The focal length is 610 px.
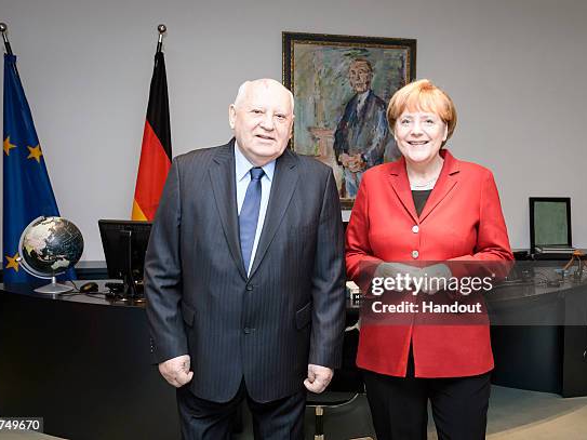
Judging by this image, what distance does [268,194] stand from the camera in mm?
1689

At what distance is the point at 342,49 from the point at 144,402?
3639mm

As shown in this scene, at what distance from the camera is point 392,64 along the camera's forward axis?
222 inches

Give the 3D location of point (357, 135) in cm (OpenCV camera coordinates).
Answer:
(58, -77, 560)

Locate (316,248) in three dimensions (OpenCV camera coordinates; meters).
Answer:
(0.06, 0.08, 1.70)

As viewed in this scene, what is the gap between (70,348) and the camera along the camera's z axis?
3.26 meters

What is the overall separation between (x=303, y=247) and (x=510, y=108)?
16.0 feet

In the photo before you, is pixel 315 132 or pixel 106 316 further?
pixel 315 132

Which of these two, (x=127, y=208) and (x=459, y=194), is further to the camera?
(x=127, y=208)

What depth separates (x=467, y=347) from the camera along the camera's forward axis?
169 cm

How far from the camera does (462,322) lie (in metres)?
1.72

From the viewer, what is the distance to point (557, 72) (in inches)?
236

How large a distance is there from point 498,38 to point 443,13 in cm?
61

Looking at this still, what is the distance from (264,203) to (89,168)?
3935 mm

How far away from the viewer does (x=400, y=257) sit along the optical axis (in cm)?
174

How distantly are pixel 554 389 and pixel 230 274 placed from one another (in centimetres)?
335

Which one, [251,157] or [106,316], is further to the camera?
[106,316]

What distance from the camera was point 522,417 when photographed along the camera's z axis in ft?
12.1

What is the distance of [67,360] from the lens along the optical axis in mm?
3276

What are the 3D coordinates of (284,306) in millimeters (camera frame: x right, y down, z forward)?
(-23, 231, 1640)

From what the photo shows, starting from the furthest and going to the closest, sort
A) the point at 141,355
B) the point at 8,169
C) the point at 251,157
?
the point at 8,169 > the point at 141,355 > the point at 251,157

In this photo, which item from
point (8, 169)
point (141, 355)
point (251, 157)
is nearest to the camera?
point (251, 157)

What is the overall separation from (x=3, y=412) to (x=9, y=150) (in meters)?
2.08
